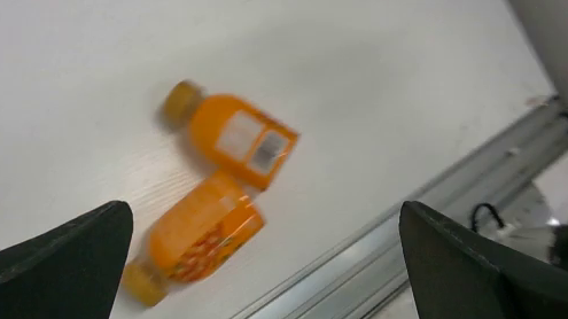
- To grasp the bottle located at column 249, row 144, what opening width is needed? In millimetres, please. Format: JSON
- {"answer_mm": 56}
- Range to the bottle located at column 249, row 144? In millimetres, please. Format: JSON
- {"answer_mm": 368}
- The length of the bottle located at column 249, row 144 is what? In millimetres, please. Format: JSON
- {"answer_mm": 113}
